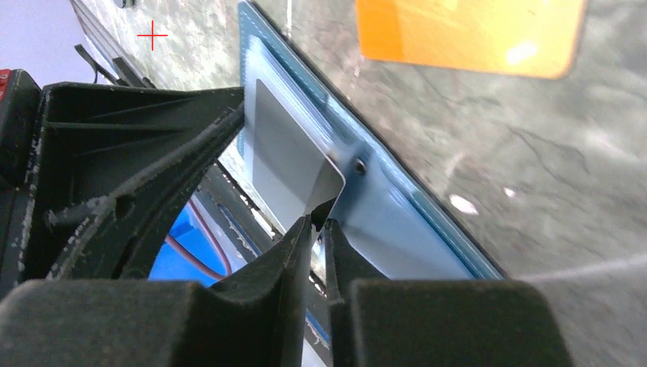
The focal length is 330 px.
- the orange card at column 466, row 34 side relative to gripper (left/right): right
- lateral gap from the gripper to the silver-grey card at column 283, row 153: left by 0.6 inches
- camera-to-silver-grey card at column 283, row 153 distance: 5.9 inches
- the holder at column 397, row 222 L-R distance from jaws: right by 1.2 inches
